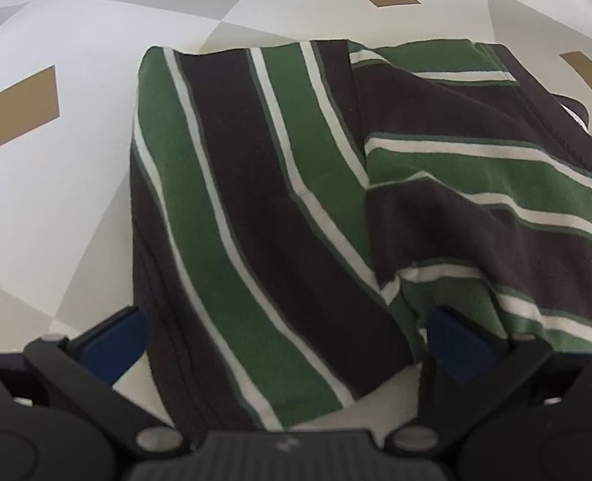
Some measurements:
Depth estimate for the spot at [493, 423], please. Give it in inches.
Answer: 2.5
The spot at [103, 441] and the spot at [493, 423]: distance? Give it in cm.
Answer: 6.4
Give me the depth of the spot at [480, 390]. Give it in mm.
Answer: 75
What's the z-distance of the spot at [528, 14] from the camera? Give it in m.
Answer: 0.310
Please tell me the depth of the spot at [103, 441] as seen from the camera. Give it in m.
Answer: 0.060
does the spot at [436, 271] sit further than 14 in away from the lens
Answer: No
